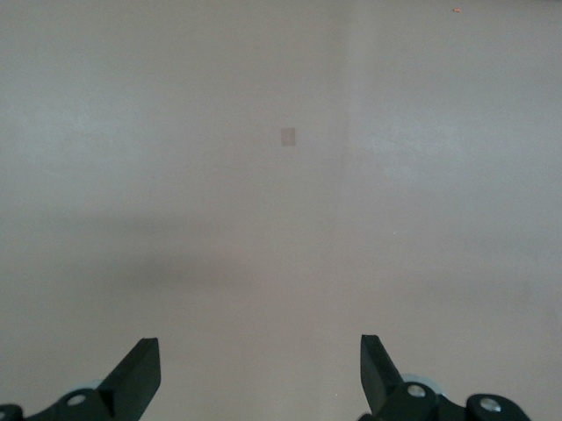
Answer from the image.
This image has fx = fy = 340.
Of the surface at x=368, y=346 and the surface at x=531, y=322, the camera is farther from the surface at x=531, y=322.
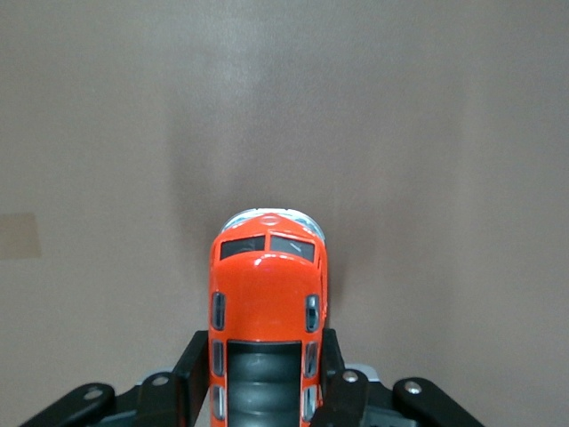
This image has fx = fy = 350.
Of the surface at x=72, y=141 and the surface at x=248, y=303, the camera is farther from the surface at x=72, y=141.
